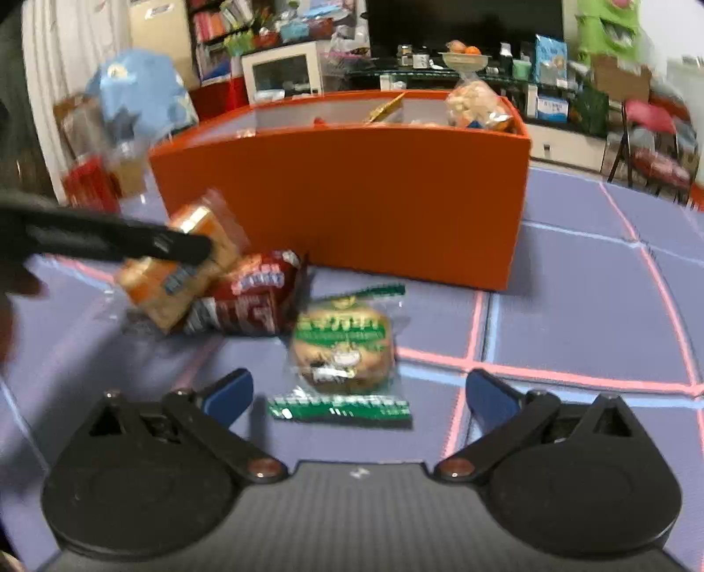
[request] Is it the case that the box wall at <352, 198> lies farther from the camera than pixel <425, 27>? Return JSON.
[reply] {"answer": false}
[request] Please estimate how far the green-wrapped cake at <343, 352> lies from the box wall at <352, 198>. Report lengths in cm. No need to be exact. Return JSON.
[reply] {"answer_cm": 9}
[request] camera distance: the red wrapper at <251, 295> less than the green-wrapped cake at <343, 352>? Return JSON.
[reply] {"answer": false}
[request] Which one is closer to the lens, pixel <170, 376> or pixel <192, 179>, in this image? Return JSON.
[reply] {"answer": "pixel <170, 376>"}
[request] Compute the depth of pixel <309, 61> in camera coordinates. Report lengths in cm. No need to be exact. Return JSON.
[reply] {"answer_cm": 135}
[request] So how far is the red wrapper at <251, 295> from pixel <225, 366> in cm? No need to be exact. Return JSON.
[reply] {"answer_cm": 4}
[request] What distance is pixel <225, 366> from the camera at in cm? No need to be exact. Return JSON.
[reply] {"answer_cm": 18}
